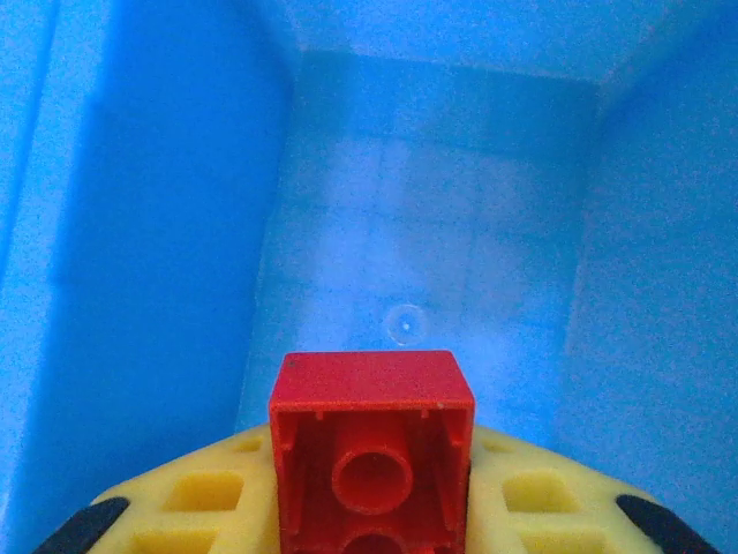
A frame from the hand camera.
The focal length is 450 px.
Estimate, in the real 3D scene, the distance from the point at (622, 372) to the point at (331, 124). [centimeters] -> 14.1 cm
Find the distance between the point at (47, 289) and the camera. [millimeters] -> 82 mm or so.
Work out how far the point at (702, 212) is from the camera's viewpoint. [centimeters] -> 11.0 cm from the camera.
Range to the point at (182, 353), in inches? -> That's 5.2 in.
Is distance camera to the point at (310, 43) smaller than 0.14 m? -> nope
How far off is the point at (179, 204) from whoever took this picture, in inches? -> I'd say 4.6 in.
